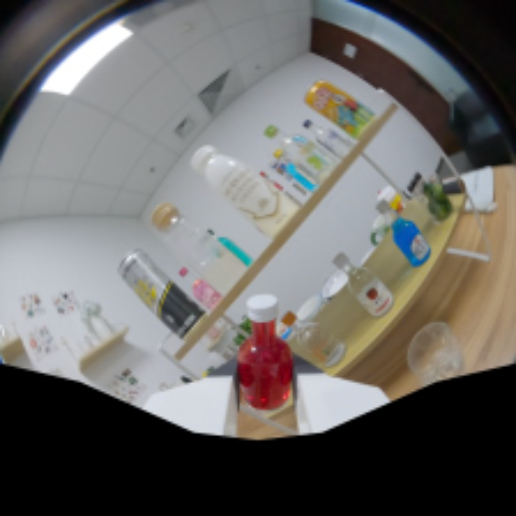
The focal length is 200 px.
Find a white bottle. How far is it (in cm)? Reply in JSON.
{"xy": [252, 194], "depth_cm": 21.5}
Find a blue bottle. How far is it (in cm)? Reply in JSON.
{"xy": [406, 236], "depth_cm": 19.6}
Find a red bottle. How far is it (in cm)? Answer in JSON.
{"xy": [266, 362], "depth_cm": 9.6}
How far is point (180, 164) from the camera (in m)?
2.06
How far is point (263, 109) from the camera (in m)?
1.86
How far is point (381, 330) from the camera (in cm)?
19.9
